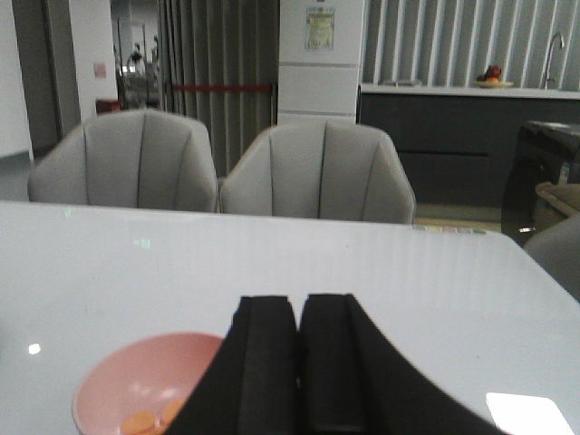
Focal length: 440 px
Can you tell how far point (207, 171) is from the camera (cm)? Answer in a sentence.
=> Measured from the camera, point (207, 171) is 109.4 cm away.
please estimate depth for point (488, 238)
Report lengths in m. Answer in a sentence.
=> The camera sees point (488, 238) at a depth of 0.799 m.
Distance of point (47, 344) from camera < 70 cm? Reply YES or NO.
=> YES
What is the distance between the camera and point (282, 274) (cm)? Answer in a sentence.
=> Point (282, 274) has a depth from the camera of 64.9 cm.
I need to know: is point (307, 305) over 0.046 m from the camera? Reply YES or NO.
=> YES
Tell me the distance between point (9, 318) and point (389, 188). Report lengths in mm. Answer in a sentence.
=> Measured in 3D, the distance from point (9, 318) to point (389, 188) is 772 mm.
